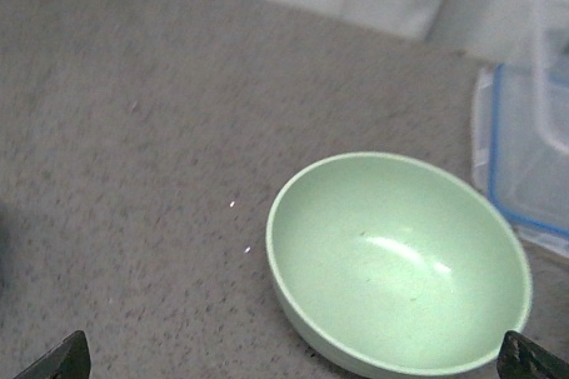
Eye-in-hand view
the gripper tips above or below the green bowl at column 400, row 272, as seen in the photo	below
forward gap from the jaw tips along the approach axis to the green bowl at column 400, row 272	7 in
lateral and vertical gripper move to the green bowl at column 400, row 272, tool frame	right 3 in; down 4 in
